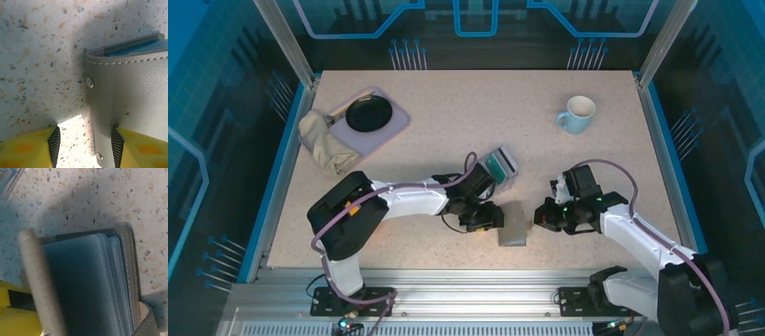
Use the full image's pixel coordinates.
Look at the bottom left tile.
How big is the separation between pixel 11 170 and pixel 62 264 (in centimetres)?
8.1

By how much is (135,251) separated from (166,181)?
3.7 centimetres

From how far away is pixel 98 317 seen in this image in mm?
139

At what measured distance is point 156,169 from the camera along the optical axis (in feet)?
0.375

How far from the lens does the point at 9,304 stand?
19.7 cm

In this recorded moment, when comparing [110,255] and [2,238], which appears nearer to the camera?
[110,255]

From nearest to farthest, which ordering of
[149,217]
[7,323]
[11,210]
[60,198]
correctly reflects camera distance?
[149,217], [7,323], [60,198], [11,210]

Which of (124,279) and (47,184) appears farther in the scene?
(47,184)

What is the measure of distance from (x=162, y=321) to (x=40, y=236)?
4.08 inches

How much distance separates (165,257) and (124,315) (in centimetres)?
4.0

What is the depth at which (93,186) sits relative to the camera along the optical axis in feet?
0.467

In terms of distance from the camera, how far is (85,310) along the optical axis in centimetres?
14.2

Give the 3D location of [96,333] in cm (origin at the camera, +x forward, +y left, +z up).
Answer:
(14.1, -0.7, -4.7)

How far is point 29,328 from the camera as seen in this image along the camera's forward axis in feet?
0.508

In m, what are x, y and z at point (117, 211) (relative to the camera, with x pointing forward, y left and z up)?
(0.134, -0.018, 0.021)

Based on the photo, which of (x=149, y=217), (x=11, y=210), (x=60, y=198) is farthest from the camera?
(x=11, y=210)

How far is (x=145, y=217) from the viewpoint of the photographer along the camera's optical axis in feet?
0.402

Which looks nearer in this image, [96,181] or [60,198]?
[96,181]

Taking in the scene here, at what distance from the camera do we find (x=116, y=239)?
131mm

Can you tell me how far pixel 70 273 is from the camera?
0.142 meters

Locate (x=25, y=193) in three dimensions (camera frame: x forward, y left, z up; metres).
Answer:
(0.186, 0.040, 0.040)

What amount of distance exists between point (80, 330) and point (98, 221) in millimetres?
63

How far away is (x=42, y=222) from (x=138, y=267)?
0.261 feet
